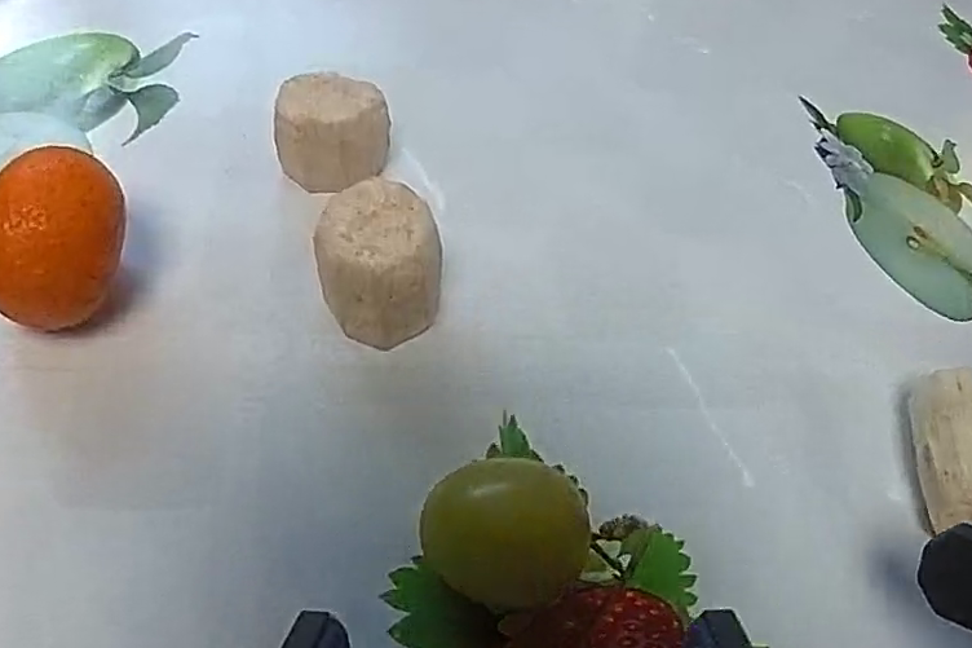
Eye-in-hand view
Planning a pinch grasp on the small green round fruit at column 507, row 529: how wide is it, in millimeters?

28 millimeters

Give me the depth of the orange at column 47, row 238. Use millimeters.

125 millimeters

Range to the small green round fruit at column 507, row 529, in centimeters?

12.6 centimeters

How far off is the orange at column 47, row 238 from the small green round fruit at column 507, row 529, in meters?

0.098 meters

